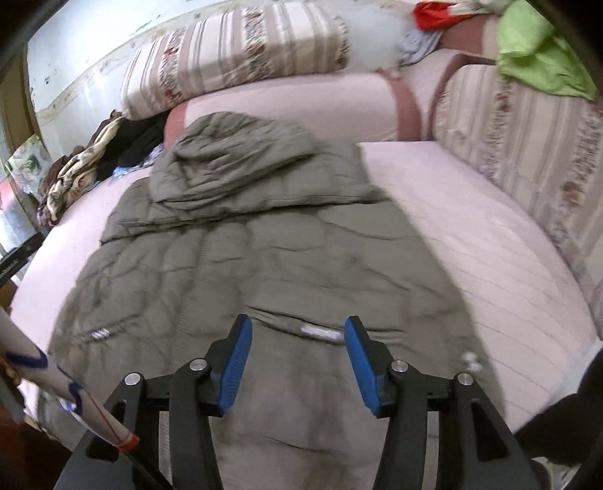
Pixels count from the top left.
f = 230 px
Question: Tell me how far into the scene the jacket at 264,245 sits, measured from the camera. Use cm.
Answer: 27.0 cm.

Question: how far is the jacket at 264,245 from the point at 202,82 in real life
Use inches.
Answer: 24.4 in.

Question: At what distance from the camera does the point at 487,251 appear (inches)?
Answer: 10.1 in.

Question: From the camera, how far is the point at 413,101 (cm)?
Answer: 54.9 cm.

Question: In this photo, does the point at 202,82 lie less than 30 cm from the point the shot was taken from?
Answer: No.

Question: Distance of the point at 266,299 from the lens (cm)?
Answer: 21.0 cm.

